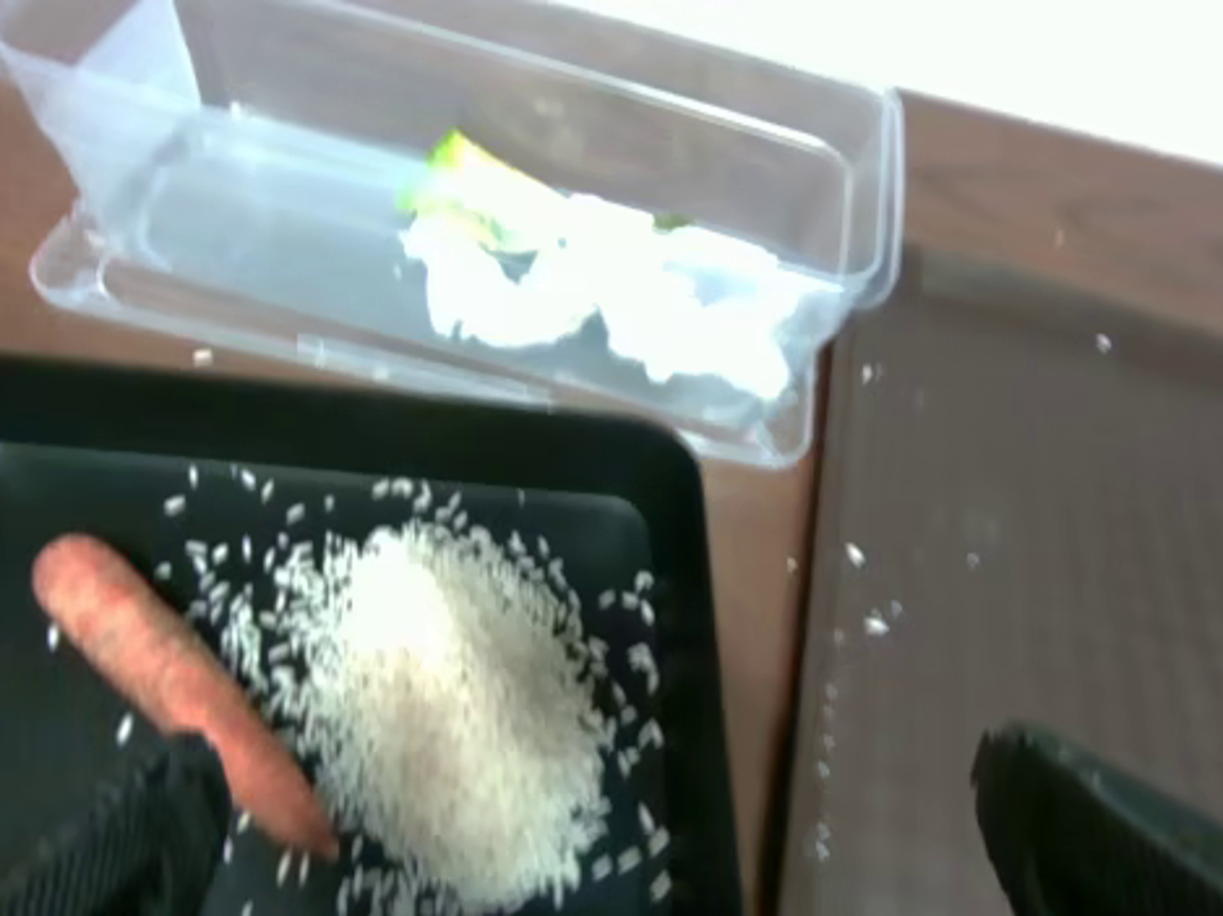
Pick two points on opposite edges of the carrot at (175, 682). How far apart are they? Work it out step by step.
Physical span ~ 12.6 cm
Edges: (45, 546), (338, 851)
Span in the image = sqrt((338 - 45)**2 + (851 - 546)**2) = 423 px
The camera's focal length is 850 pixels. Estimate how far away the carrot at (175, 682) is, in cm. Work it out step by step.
Depth = focal length * physical span / span in the image = 850 * 12.6 / 423 = 25.3 cm
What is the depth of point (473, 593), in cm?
29.0
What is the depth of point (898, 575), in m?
0.332
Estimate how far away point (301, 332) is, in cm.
35.3
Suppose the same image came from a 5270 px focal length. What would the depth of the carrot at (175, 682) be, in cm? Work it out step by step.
Depth = focal length * physical span / span in the image = 5270 * 12.6 / 423 = 157.0 cm
